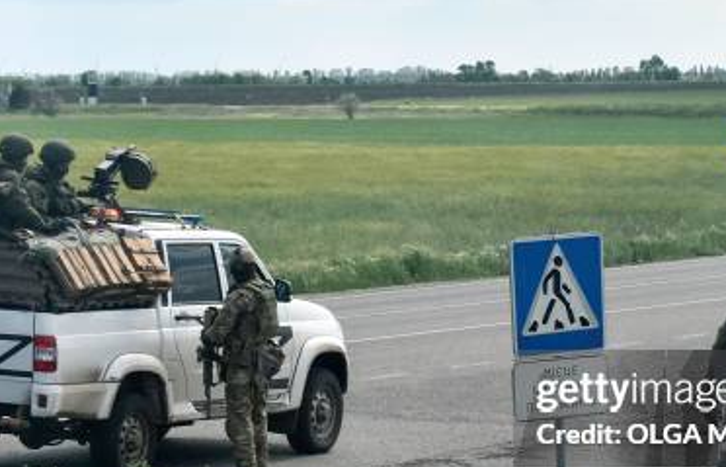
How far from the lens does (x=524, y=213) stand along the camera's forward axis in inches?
2362

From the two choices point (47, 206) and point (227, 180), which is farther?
point (227, 180)

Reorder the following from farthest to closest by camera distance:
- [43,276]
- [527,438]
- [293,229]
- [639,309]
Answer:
[293,229], [639,309], [527,438], [43,276]

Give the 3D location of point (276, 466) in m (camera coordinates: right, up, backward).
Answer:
(-0.66, -1.77, -17.53)

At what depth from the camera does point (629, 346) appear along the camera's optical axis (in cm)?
2655

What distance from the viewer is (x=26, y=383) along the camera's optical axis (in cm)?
1571

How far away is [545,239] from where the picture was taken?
41.2 feet

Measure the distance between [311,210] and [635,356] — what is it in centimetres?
3704

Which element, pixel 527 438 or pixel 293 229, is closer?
pixel 527 438

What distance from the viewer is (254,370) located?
611 inches

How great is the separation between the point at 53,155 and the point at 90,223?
0.62m

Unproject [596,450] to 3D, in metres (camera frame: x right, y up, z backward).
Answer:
(1.90, -1.77, -18.70)

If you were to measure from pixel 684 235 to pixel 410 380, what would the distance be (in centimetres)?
2642

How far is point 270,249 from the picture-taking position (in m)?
44.8

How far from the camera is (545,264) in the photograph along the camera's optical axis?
12647 millimetres

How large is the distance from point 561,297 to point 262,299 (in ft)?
11.2

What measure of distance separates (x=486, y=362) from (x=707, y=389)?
1085 centimetres

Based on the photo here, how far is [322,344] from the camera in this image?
18.0 meters

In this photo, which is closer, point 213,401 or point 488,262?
point 213,401

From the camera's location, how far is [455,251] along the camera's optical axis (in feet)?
150

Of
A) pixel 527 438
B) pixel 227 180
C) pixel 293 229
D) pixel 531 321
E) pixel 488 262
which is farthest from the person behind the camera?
pixel 227 180

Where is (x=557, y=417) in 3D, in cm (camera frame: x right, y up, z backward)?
(108, -102, -1273)

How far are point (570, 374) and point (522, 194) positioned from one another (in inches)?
2289
